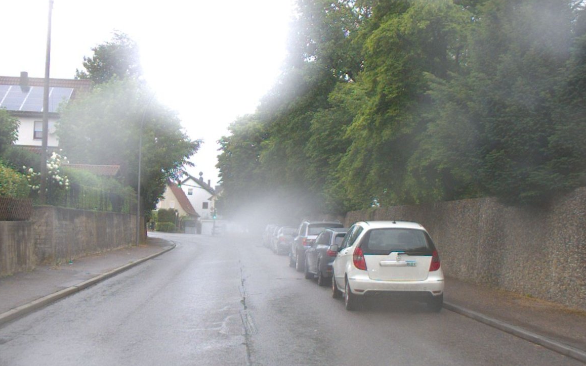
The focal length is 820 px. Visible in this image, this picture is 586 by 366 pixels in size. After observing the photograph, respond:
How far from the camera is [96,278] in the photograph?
20214 millimetres

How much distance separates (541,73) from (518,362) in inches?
325

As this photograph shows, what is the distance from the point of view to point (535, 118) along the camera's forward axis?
1630 centimetres

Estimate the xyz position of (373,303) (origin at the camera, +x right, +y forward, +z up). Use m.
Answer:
(1.44, 14.67, -2.06)

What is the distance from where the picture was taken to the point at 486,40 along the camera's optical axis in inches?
668

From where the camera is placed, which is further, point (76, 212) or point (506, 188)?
point (76, 212)

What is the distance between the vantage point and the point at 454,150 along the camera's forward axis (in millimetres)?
17892

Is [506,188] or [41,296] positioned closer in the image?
[41,296]

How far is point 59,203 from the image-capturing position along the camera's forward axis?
1050 inches

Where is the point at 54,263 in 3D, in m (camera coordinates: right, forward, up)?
(-7.42, 25.06, -2.38)

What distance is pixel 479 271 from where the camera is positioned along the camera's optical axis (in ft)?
71.0

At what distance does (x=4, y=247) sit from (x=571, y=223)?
12834 mm

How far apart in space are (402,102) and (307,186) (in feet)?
116

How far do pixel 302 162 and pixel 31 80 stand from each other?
68.1 feet

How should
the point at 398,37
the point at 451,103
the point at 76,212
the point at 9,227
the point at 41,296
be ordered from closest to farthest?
the point at 41,296
the point at 451,103
the point at 9,227
the point at 398,37
the point at 76,212

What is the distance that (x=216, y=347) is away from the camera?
1012 centimetres

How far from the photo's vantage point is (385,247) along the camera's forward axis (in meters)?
14.8

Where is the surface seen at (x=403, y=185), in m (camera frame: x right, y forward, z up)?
(4.09, 30.82, -0.10)

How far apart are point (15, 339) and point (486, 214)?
1419 centimetres

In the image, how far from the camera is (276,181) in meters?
73.3

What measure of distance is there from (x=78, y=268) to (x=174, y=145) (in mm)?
28129

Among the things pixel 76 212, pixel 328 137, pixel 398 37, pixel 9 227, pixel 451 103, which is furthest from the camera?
pixel 328 137
